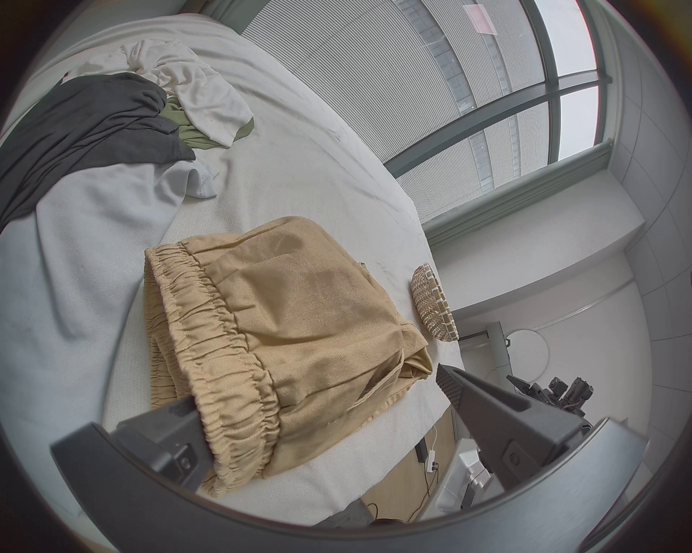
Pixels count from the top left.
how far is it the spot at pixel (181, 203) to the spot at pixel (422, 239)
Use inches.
47.8 in

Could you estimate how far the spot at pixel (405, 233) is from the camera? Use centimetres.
81.8 cm

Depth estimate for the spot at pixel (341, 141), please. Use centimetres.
63.7 cm

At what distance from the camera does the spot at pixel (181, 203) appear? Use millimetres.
150 mm

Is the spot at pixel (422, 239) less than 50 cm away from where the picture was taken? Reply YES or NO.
NO

